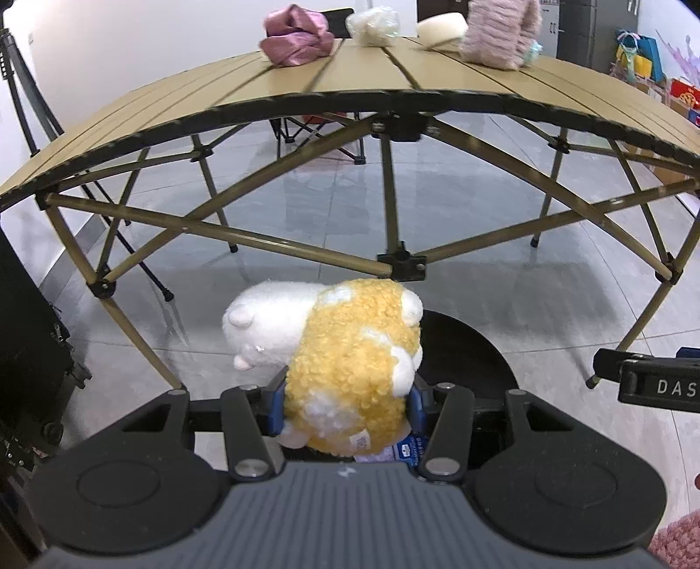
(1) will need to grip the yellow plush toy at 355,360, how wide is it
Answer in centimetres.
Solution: 4.7 centimeters
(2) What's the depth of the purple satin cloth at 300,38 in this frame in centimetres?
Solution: 23.3 centimeters
